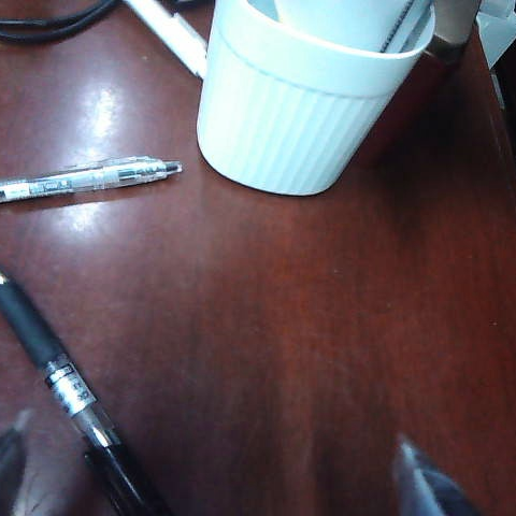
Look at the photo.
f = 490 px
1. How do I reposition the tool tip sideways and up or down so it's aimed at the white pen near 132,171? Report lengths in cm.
left by 5.4 / up by 0.0
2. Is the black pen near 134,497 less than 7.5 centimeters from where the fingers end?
No
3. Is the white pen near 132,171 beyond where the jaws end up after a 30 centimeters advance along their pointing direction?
No
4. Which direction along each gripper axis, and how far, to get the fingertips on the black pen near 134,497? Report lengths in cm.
left by 3.6 / down by 8.4 / forward by 5.0
